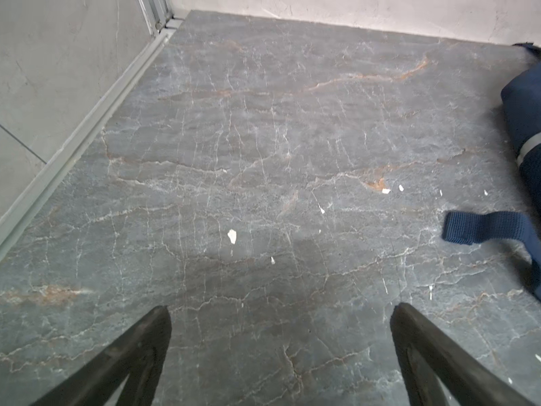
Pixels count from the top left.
Input: Give me the depth of the point at (123, 113). (Unit: mm) Leave out the unit.
Output: 232
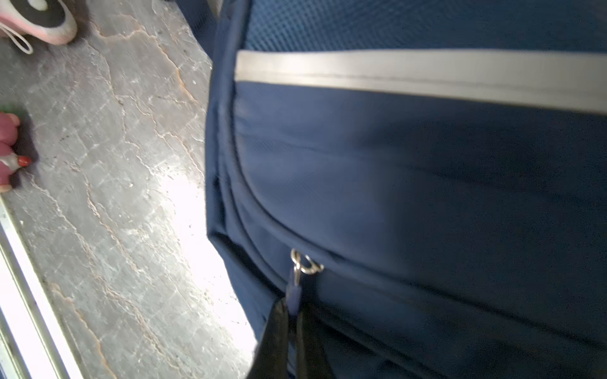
Input: Give me the depth of the point at (64, 86). (Unit: mm) Leave out the unit.
Output: 190
